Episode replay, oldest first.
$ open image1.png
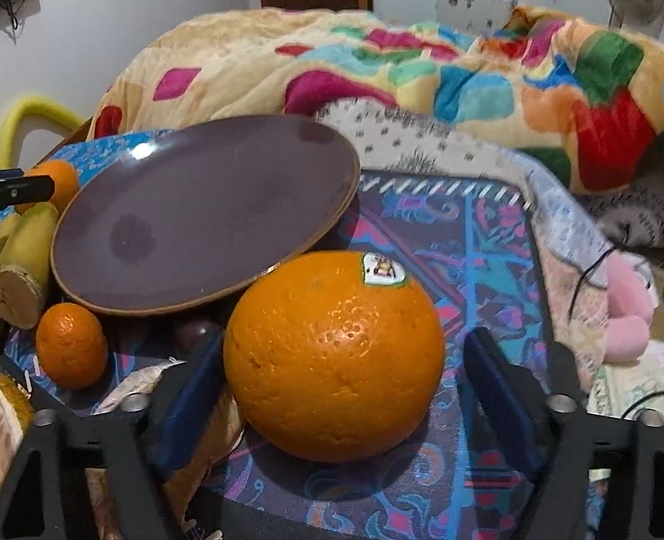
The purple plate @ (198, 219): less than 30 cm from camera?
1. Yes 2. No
1

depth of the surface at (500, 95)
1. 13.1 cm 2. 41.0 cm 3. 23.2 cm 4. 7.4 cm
2

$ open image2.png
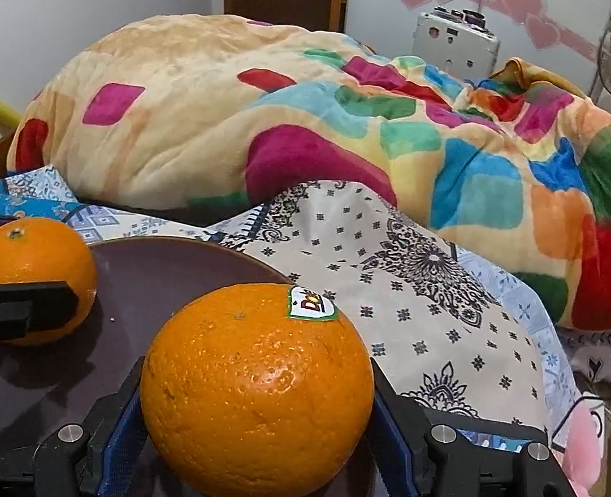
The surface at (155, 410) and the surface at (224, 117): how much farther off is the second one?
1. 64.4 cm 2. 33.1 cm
2

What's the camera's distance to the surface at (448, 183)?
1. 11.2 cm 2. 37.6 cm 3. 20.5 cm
2

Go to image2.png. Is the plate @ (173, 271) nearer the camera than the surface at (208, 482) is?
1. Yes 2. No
2

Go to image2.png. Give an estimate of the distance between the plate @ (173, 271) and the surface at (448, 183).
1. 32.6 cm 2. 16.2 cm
1

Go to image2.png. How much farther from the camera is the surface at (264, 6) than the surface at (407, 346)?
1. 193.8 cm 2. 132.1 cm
1

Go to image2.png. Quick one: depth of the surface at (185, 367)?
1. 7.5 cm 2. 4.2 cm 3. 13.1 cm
1

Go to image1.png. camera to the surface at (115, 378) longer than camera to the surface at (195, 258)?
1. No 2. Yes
1

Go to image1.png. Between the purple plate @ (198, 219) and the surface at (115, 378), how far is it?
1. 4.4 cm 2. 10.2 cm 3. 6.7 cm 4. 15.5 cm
2

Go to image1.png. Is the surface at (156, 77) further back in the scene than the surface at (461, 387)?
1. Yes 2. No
1

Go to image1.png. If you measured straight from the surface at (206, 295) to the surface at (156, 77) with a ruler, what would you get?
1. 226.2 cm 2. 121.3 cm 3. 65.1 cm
3

